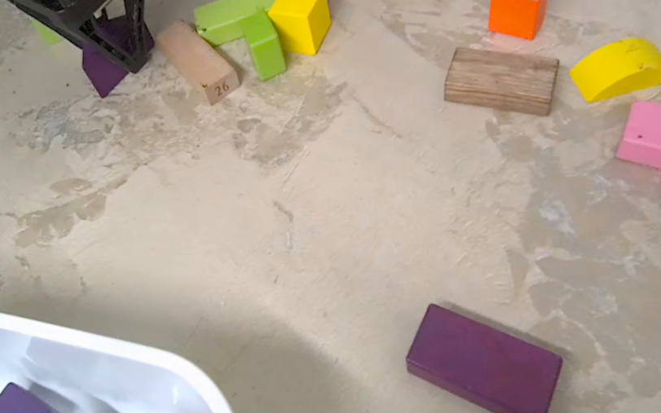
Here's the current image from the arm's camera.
<question>If you stretched a string from the spot at pixel (x=568, y=360) straight to the small dark purple matte brick at (x=103, y=72), how long would it be?</question>
<answer>about 332 mm</answer>
<question>How far away does the small dark purple matte brick at (x=103, y=72) sit from the point where this was shot?</question>
<answer>about 380 mm</answer>
<question>between the spot at pixel (x=522, y=261) and the purple oblong brick at (x=483, y=366) which is further from camera</question>
<answer>the spot at pixel (x=522, y=261)</answer>
<question>Give the depth of the spot at pixel (x=381, y=354) relative to the camera.</question>
<answer>about 259 mm</answer>
<question>The spot at pixel (x=542, y=108) vs the spot at pixel (x=8, y=115): is the first one farther from the camera?</question>
<answer>no</answer>
